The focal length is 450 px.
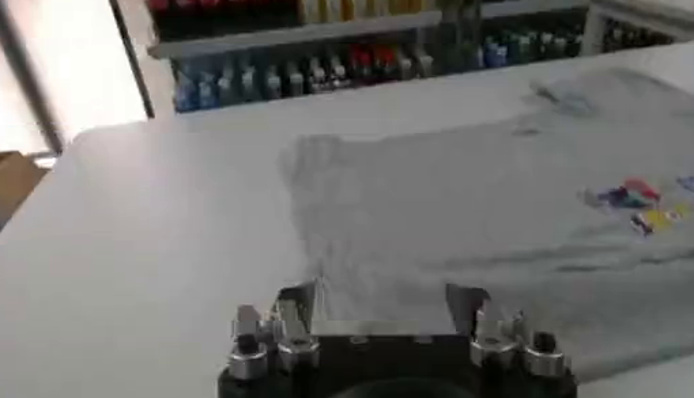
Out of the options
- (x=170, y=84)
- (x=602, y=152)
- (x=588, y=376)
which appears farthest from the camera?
(x=170, y=84)

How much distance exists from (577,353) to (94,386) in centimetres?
30.4

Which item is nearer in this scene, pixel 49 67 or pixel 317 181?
pixel 317 181

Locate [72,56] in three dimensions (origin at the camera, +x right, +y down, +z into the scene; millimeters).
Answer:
(-1135, -592, 1849)

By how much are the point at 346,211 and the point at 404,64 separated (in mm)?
1133

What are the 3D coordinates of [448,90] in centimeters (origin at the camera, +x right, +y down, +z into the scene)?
(15.0, -16.1, 65.5)

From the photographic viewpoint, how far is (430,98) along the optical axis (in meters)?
0.636

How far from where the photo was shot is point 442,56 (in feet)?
4.785

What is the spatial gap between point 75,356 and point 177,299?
0.074 m

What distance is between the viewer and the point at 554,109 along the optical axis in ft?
1.871

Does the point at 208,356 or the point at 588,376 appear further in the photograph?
the point at 208,356

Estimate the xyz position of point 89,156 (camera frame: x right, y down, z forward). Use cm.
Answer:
(-32.7, -5.4, 57.2)

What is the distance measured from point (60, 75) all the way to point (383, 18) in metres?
1.419

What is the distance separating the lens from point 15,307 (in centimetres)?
35.6

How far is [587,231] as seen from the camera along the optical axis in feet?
1.210

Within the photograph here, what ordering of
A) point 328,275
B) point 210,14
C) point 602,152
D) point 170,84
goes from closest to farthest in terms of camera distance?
point 328,275 < point 602,152 < point 210,14 < point 170,84

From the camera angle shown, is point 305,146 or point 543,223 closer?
point 543,223

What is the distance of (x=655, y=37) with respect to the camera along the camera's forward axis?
1545mm

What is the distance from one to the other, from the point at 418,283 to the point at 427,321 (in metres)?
0.037

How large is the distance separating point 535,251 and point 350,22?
1.155 metres

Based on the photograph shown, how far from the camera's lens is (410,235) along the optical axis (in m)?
0.387

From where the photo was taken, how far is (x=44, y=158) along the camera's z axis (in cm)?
204.9

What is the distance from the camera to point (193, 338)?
316mm
